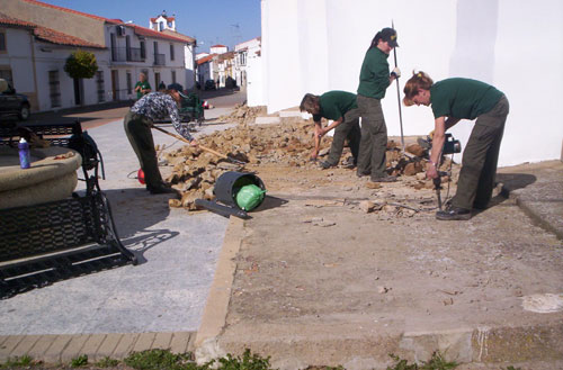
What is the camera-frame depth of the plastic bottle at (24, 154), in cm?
454.3
